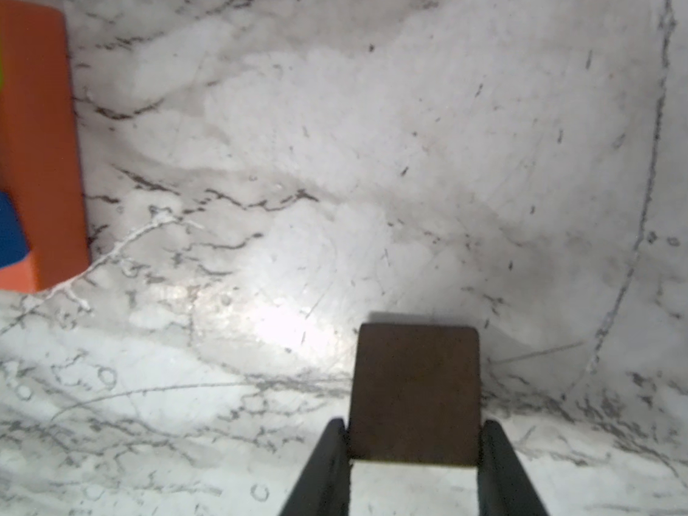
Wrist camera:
Find the distance between the dark brown block at (x=416, y=392) and the camera.
[A] 55 mm
[B] 95 mm
[C] 166 mm
[D] 31 mm
-> [B] 95 mm
How far are the dark brown block at (x=416, y=392) and the spot at pixel (x=10, y=210) from each other?
[A] 37 mm
[B] 60 mm
[C] 95 mm
-> [C] 95 mm
How far is the spot at pixel (x=325, y=117) from me, looking through this camera?
[A] 24 mm
[B] 92 mm
[C] 47 mm
-> [B] 92 mm
Tell me the distance from the viewpoint to the spot at pixel (x=542, y=476).
[A] 151 mm
[B] 214 mm
[C] 76 mm
[D] 107 mm
-> [D] 107 mm
What's the camera depth reading for the spot at pixel (x=10, y=210)?
[A] 66 mm
[B] 101 mm
[C] 42 mm
-> [B] 101 mm
